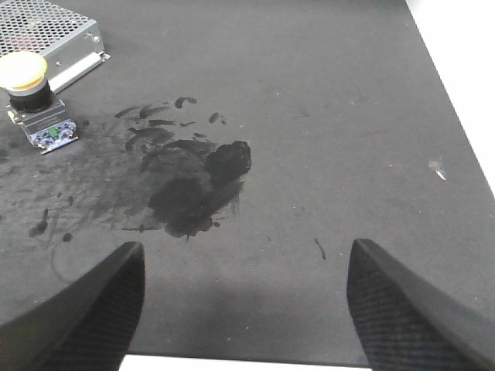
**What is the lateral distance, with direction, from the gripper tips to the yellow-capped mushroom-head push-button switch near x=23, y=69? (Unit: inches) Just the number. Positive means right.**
-6.3

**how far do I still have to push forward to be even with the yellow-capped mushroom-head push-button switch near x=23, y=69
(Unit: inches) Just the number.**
7.4

